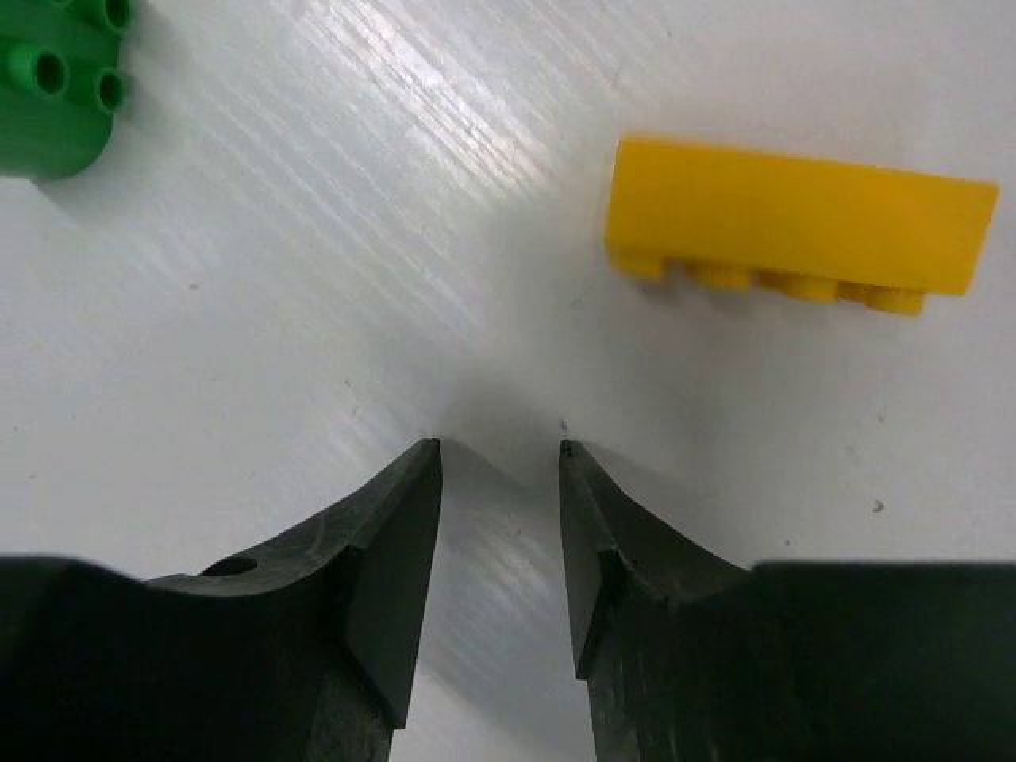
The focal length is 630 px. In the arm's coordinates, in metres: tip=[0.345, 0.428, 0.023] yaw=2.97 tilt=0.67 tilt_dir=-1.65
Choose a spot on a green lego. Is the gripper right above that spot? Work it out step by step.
Green lego: pixel (61, 80)
Where the gripper would land: (497, 455)
Offset right in the picture ~ -0.080 m
Offset up in the picture ~ 0.080 m
Picture right, in the arm's axes = (cos(yaw), sin(yaw)) = (cos(2.97), sin(2.97)) = (-0.985, 0.171)
Picture up, in the arm's axes = (-sin(yaw), cos(yaw)) = (-0.171, -0.985)
Move = offset right * picture right + offset up * picture up = -0.080 * (-0.985, 0.171) + 0.080 * (-0.171, -0.985) = (0.065, -0.092) m
Target = tip + move = (0.345, 0.428) + (0.065, -0.092) = (0.410, 0.336) m
Distance to move = sqrt(0.065**2 + (-0.092)**2) = 0.113 m
Lined up (within 0.02 m)? 0.113 >= 0.02, so no
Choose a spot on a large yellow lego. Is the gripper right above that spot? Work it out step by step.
Large yellow lego: pixel (827, 230)
Where the gripper would land: (497, 455)
Offset right in the picture ~ 0.064 m
Offset up in the picture ~ 0.053 m
Picture right, in the arm's axes = (cos(yaw), sin(yaw)) = (cos(2.97), sin(2.97)) = (-0.985, 0.171)
Picture up, in the arm's axes = (-sin(yaw), cos(yaw)) = (-0.171, -0.985)
Move = offset right * picture right + offset up * picture up = 0.064 * (-0.985, 0.171) + 0.053 * (-0.171, -0.985) = (-0.072, -0.041) m
Target = tip + move = (0.345, 0.428) + (-0.072, -0.041) = (0.273, 0.387) m
Distance to move = sqrt((-0.072)**2 + (-0.041)**2) = 0.083 m
Lined up (within 0.02 m)? 0.083 >= 0.02, so no
